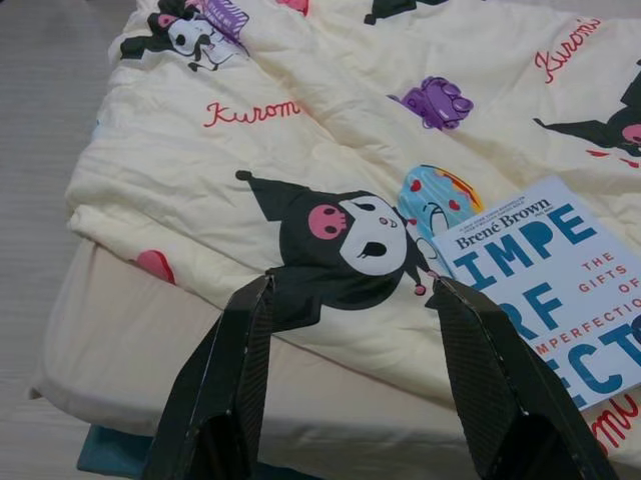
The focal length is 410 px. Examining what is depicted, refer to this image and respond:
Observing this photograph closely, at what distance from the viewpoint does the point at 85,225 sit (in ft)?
1.505

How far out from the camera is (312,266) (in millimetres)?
399

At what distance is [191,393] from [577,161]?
50.8cm

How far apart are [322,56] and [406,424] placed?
18.22 inches

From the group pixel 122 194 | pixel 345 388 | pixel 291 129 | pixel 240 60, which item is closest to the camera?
pixel 345 388

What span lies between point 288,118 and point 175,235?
20.7 centimetres

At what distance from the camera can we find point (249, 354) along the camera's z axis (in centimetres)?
8.0

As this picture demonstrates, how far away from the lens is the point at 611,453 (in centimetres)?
32.4

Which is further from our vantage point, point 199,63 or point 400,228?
point 199,63

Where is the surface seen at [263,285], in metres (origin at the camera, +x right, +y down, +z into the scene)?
(-0.015, 0.012, 0.103)

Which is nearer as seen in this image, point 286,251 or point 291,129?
point 286,251

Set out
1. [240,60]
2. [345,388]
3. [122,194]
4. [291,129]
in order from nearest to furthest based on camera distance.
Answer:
[345,388], [122,194], [291,129], [240,60]

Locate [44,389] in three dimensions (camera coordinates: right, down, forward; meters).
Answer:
(-0.270, 0.147, 0.400)

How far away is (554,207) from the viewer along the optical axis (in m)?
0.408

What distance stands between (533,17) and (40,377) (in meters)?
0.783

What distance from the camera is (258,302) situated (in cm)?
9.2

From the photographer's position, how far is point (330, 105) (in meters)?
0.522

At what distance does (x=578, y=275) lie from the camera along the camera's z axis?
368mm

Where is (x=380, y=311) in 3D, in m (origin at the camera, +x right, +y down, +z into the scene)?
(0.053, 0.067, 0.378)

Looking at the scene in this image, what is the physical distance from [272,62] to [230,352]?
54.8 cm

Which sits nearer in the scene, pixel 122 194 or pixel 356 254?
pixel 356 254

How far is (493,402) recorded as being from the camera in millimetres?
77

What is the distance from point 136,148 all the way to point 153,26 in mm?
255
